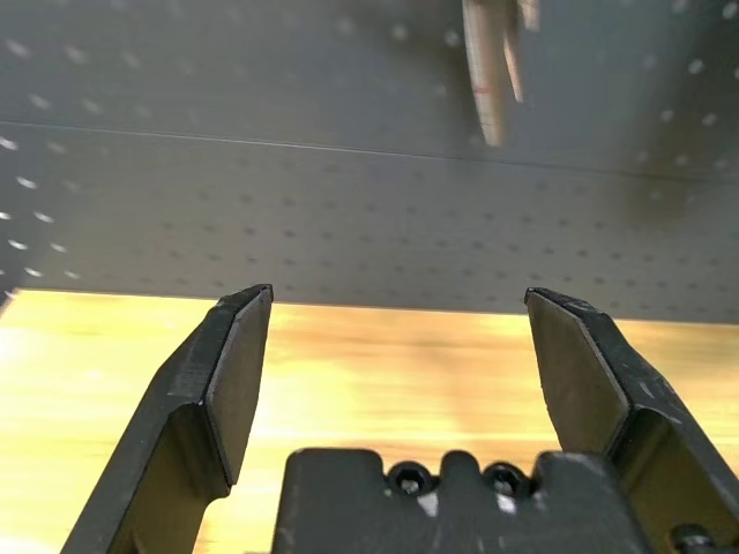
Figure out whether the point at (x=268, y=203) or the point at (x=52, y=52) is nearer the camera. The point at (x=52, y=52)
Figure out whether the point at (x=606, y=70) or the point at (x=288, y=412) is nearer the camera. The point at (x=606, y=70)
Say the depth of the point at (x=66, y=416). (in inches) About 10.0 inches
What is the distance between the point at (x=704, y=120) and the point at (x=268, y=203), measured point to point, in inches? About 9.5 inches
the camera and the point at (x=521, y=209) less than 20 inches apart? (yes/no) Yes
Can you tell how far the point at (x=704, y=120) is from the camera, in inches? About 9.3 inches
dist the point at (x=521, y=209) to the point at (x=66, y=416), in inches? About 11.4 inches
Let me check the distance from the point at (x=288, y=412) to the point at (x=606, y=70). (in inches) About 9.8 inches
